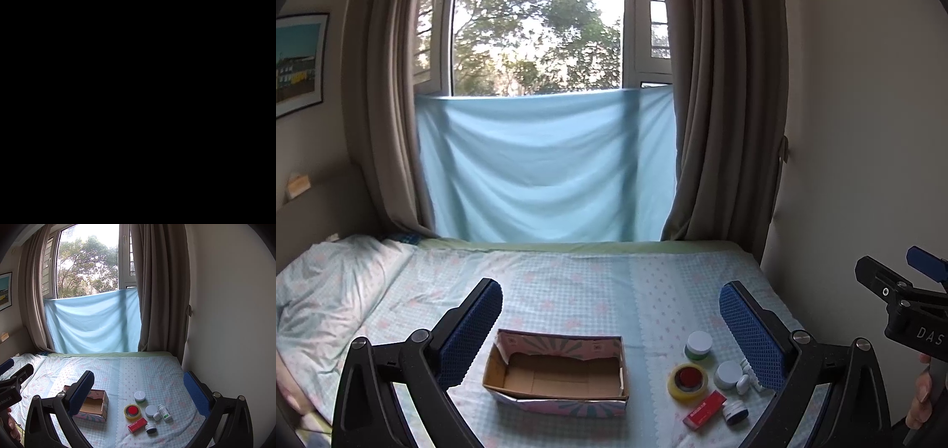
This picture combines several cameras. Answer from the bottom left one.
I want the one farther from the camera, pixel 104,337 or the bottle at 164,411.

pixel 104,337

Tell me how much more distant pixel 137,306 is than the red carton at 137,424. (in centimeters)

65.7 cm

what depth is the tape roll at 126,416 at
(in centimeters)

48.0 cm

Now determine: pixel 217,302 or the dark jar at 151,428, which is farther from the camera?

pixel 217,302

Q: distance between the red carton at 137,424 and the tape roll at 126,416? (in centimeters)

8.0 cm

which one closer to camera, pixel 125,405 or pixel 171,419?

pixel 171,419

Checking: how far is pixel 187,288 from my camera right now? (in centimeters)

79.0 cm

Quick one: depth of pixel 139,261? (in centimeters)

72.3 cm

